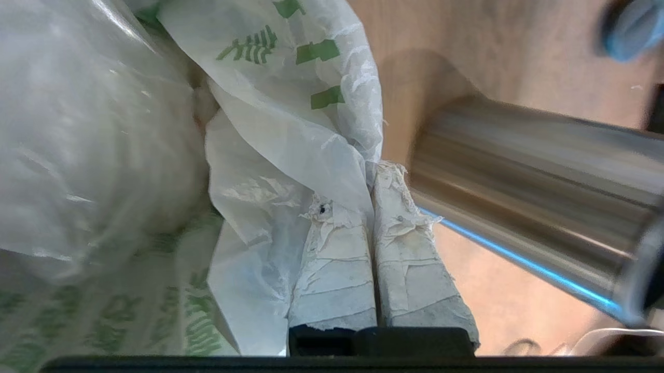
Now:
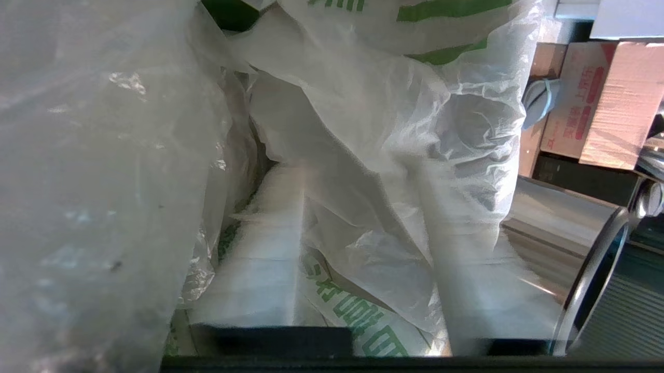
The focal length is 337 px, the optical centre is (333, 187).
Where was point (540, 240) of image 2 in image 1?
[603, 194]
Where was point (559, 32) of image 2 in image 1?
out of view
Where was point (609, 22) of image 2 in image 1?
out of view
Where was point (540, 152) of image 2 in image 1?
[654, 85]
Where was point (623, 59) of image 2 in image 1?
out of view
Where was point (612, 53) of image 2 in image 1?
out of view
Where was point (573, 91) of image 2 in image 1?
out of view
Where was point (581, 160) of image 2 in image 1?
out of view
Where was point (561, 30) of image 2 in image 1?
out of view
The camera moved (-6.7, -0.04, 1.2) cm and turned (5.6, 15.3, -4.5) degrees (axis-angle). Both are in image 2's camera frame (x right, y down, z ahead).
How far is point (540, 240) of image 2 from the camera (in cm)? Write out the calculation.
Match in image 1: (603, 194)
Lens distortion: small
With the camera's turn undone = (603, 194) rotated by (-5.6, -15.3, 4.5) degrees = (478, 239)
Parallax in x = 478 − 540 = -62 px
Pixels from centre = 478 − 333 = 145 px
Depth = (focal length × move right − pixels from centre × move ahead) / parallax = (337 × (-6.7) − 145 × 1.2) / (-62) = (-2257.9 − 174) / (-62) = -2431.9 / (-62) = 39.2 cm
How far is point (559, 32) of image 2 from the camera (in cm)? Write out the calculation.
Match in image 1: out of view, so can't triangulate
Estimated depth ≈ 82.3 cm
